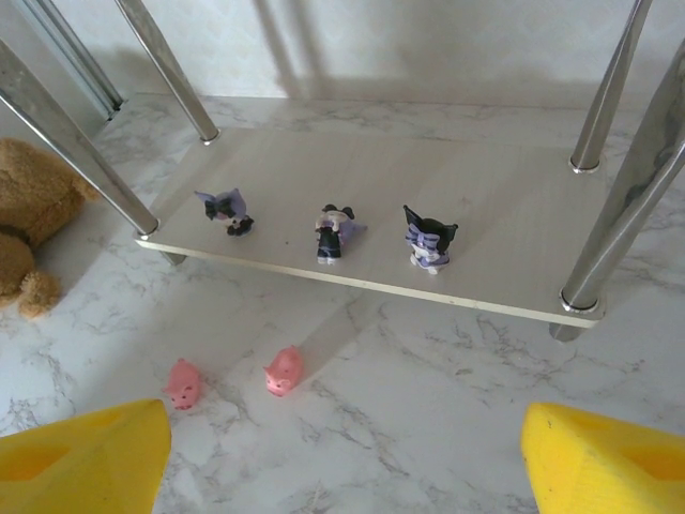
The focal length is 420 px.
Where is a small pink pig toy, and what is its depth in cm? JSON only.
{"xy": [284, 374], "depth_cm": 41.1}
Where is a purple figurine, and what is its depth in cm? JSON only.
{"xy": [227, 208], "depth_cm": 41.8}
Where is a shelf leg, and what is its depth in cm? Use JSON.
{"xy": [605, 104], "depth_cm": 36.0}
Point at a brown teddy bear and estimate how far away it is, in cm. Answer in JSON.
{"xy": [44, 193], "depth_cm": 56.8}
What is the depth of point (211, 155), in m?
0.55
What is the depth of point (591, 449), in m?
0.07
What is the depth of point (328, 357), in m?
0.44
